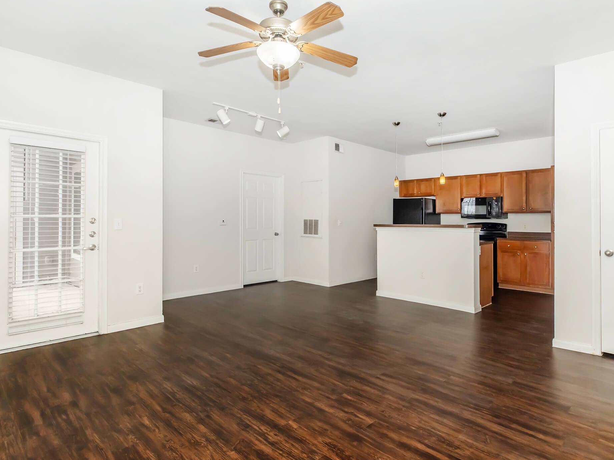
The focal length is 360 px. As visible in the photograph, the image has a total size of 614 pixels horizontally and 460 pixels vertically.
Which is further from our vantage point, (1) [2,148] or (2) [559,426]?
(1) [2,148]

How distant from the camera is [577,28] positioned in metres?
2.69

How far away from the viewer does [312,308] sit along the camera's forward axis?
4.97m

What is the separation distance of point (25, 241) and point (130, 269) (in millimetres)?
963

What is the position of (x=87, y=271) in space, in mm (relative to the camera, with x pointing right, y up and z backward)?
(-2260, -425, -3919)

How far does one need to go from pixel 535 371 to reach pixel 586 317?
0.91m

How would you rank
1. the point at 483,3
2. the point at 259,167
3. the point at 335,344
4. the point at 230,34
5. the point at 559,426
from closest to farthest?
the point at 559,426 → the point at 483,3 → the point at 230,34 → the point at 335,344 → the point at 259,167

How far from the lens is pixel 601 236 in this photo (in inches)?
123

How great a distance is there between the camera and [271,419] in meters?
2.28

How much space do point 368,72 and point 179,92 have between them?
89.6 inches

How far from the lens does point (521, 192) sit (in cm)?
627

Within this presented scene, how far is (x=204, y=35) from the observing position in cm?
303

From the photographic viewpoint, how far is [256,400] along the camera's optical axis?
99.2 inches

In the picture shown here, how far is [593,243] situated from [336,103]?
3.23 m

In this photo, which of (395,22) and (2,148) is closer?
(395,22)

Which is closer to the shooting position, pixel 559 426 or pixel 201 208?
pixel 559 426

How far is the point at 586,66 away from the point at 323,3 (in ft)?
8.41

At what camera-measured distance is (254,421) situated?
2.26 m

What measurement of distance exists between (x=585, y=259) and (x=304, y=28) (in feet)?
10.5

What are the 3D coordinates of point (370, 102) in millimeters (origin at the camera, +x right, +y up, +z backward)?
(836, 1658, -4579)

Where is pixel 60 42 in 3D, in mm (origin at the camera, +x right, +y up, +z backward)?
(-2146, 1648, -3271)

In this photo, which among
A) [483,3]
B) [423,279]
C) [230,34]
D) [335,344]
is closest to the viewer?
[483,3]

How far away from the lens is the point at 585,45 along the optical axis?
2.94 m
